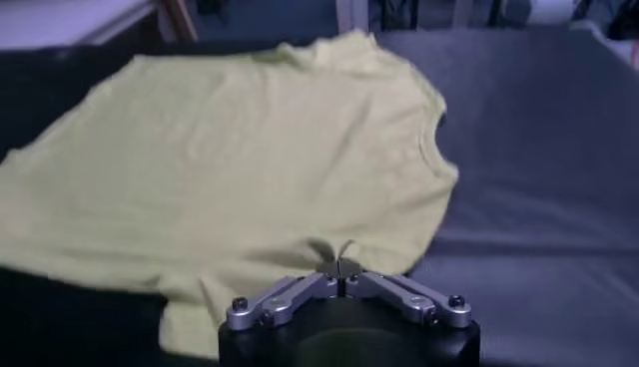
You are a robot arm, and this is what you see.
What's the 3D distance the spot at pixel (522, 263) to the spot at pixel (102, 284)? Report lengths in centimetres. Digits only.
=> 40.6
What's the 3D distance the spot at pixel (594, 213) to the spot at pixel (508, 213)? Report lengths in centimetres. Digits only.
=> 8.1
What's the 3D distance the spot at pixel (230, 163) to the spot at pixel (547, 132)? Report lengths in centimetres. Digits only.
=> 42.3
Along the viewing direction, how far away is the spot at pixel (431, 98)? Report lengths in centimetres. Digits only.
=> 50.4
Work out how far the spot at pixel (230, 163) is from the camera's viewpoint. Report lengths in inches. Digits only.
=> 17.5
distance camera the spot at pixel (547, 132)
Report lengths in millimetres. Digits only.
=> 429
